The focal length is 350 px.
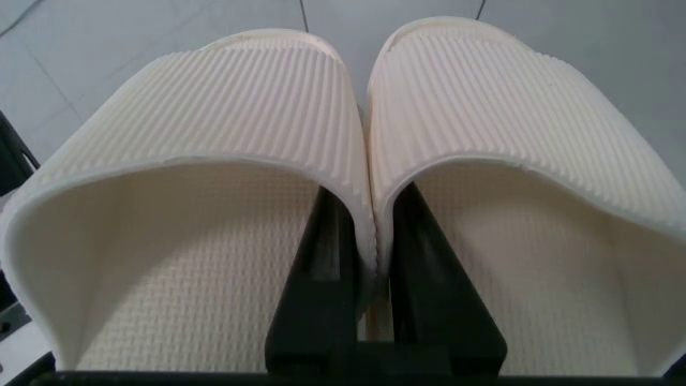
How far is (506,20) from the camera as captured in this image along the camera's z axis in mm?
382

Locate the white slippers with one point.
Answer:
(247, 118)

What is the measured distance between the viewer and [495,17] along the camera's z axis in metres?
0.387
